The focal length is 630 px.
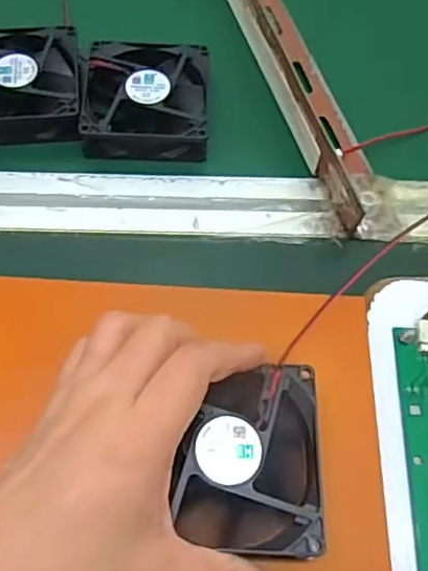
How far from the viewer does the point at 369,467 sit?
0.997 ft

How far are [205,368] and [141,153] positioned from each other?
0.181 m

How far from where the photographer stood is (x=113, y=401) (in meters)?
0.251

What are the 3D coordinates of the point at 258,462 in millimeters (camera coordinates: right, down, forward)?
(19, 75, 275)

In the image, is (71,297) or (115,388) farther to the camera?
(71,297)

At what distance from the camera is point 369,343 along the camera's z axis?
1.093ft

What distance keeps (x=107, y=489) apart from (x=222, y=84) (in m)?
0.408

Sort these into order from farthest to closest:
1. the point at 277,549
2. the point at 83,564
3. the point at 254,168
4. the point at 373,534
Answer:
the point at 254,168, the point at 373,534, the point at 277,549, the point at 83,564

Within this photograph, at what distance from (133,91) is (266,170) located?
17.8cm

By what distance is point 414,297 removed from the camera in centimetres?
34.8

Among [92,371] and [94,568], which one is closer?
[94,568]

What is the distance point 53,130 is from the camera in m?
0.395

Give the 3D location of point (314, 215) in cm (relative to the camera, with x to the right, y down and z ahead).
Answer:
(6.1, -4.3, 38.4)

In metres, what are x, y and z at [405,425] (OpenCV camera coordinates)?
(0.094, 0.068, 0.317)

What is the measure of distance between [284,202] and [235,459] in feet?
0.566

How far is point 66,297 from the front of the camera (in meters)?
0.343

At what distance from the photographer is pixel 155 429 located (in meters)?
0.245

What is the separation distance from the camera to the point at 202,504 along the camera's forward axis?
0.293 m

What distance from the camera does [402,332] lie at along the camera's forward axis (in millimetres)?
333

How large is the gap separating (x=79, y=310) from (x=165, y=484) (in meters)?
0.127

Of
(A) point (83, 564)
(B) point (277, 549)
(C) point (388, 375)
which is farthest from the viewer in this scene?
(C) point (388, 375)

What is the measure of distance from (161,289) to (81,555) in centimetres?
15.5

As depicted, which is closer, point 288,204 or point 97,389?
point 97,389
